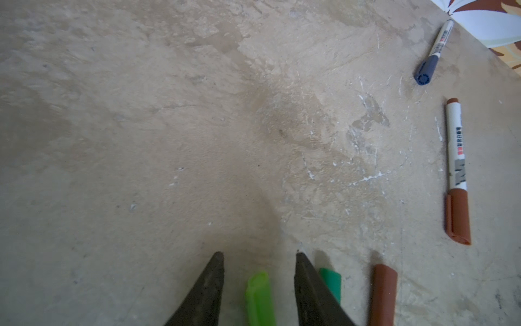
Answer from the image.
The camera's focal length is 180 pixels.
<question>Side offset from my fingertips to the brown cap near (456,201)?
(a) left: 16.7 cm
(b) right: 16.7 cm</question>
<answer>(b)</answer>
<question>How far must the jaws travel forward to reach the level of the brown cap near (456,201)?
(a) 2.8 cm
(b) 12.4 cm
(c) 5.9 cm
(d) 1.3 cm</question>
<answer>(c)</answer>
